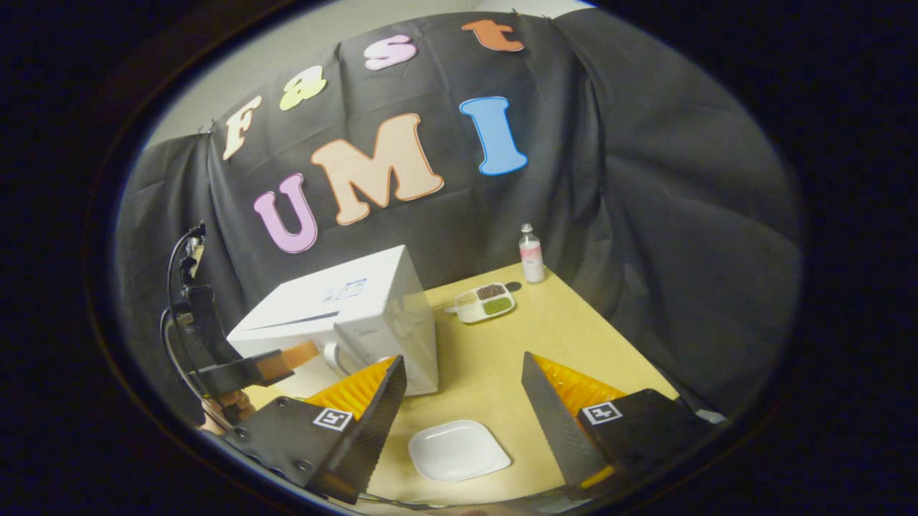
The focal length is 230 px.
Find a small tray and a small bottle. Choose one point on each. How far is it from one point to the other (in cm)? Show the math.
Small tray: at (485, 302), depth ≈ 61.5 cm
Small bottle: at (531, 246), depth ≈ 60.1 cm
Gap across the image ≈ 21.2 cm
Depth gap = 61.5 - 60.1 = 1.4 cm
Distance = √(gap across the image² + depth gap²) = √(21.2² + 1.4²) = 21.2 cm
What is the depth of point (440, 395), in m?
0.370
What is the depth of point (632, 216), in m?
0.608
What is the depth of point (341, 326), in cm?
28.0
